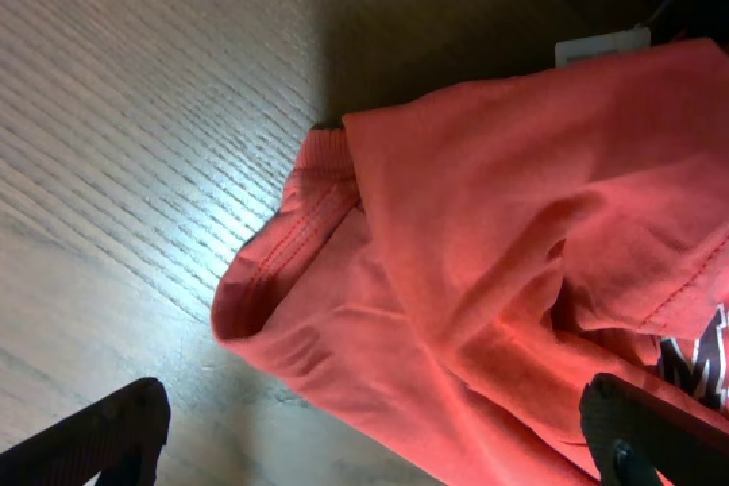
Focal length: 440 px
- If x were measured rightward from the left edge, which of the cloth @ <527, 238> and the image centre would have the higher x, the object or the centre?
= the object
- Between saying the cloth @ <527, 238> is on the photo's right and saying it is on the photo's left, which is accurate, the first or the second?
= the first
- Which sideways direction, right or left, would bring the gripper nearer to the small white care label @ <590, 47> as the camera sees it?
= right
